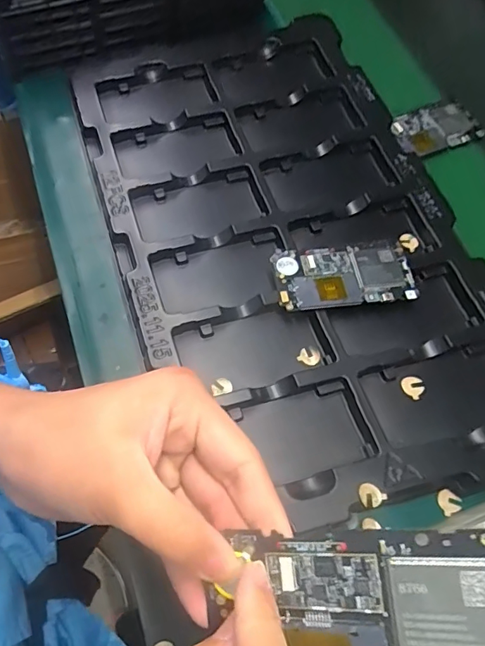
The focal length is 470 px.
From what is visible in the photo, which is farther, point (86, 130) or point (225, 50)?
point (225, 50)

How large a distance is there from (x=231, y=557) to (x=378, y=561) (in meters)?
0.059

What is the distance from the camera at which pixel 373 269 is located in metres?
0.471

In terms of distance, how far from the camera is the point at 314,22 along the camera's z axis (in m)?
0.635

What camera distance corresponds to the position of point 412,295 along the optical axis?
0.462 metres

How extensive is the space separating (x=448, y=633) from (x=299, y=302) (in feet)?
0.958

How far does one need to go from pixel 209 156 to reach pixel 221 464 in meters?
0.395

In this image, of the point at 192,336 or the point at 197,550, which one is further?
the point at 192,336

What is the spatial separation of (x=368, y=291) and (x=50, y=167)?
1.186ft

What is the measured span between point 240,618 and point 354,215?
0.419 meters

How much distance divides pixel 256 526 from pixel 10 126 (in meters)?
1.131

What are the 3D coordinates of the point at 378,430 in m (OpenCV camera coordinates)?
(0.108, 0.093, 0.411)

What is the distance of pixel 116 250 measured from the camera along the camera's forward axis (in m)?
0.447

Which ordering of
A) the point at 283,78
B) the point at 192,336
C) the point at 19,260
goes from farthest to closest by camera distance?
the point at 19,260 → the point at 283,78 → the point at 192,336

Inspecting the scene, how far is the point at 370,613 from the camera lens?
189 mm

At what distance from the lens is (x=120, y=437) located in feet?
0.627

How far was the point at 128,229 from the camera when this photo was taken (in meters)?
0.454

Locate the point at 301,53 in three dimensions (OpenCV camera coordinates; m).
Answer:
(0.059, -0.321, 0.622)

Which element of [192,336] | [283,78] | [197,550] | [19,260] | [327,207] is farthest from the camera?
[19,260]

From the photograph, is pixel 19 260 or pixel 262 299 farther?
pixel 19 260

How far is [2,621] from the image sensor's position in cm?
28.8

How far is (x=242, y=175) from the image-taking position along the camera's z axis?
51.7 centimetres

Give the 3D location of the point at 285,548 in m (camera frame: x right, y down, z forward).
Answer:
(0.016, 0.098, 0.198)
